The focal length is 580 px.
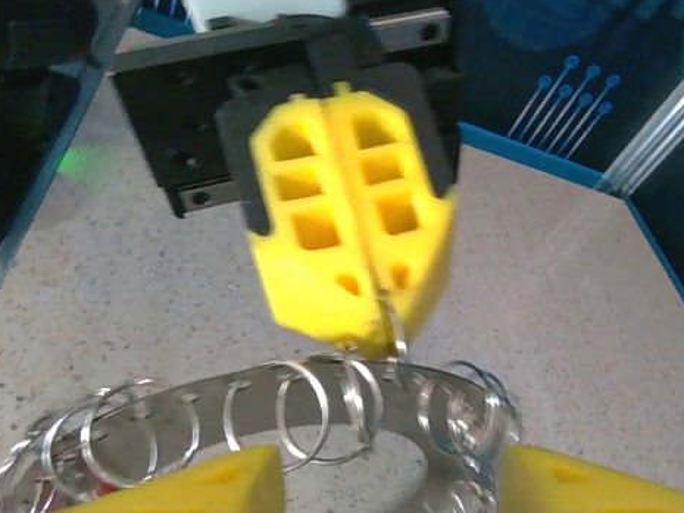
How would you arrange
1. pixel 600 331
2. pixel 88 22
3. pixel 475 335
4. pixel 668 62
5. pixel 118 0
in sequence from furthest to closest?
pixel 668 62, pixel 118 0, pixel 600 331, pixel 475 335, pixel 88 22

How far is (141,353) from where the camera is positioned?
37.2cm

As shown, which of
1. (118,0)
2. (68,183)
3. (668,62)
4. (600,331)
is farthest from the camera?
(668,62)

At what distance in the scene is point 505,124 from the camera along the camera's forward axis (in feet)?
2.74

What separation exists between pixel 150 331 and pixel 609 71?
70.6cm

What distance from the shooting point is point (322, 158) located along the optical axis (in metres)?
0.14

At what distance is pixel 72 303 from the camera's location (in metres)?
0.38

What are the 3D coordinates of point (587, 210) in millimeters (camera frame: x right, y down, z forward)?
(337, -63, 767)

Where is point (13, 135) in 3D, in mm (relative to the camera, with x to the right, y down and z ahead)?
(-228, -84, 415)

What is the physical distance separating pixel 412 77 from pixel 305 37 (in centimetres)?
3.2

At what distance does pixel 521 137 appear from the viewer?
85.2 centimetres

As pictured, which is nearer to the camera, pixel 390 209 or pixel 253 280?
pixel 390 209

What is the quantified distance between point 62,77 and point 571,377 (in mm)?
522

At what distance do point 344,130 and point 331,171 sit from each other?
13mm

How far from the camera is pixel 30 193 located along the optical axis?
1.392 ft

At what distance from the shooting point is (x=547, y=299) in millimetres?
586

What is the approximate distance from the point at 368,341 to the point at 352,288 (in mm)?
13

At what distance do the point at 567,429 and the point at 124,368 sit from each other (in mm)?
346

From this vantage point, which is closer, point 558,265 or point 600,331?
point 600,331

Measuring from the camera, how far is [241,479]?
3.07 inches

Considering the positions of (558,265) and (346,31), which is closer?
(346,31)

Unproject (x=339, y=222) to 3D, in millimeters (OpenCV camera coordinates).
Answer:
(-1, -8, 135)

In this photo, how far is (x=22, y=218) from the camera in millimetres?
407
